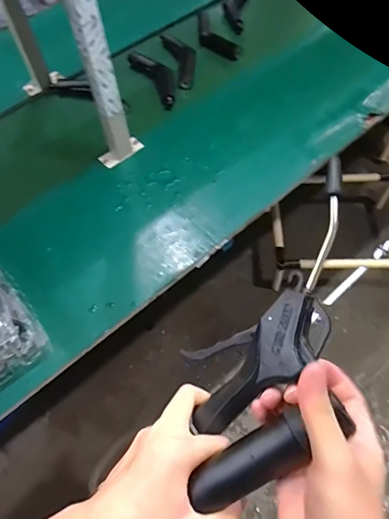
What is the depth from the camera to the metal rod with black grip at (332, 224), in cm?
30.1
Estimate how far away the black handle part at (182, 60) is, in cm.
108.1
